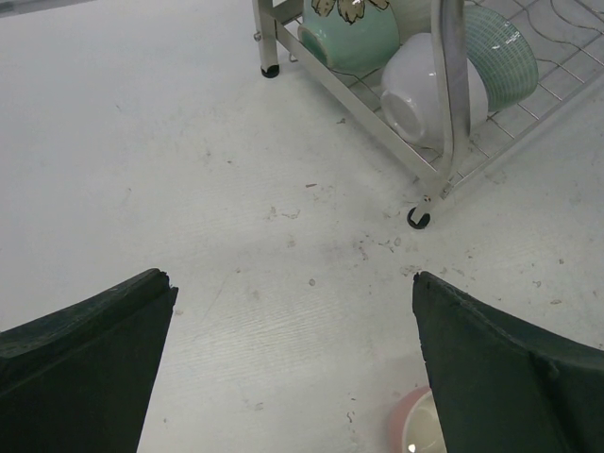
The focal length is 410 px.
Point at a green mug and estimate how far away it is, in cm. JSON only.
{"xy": [348, 35], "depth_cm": 38.7}
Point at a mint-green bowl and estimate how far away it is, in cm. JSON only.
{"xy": [501, 57], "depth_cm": 36.3}
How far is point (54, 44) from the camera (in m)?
0.533
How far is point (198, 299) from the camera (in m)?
0.411
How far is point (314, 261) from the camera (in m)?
0.423
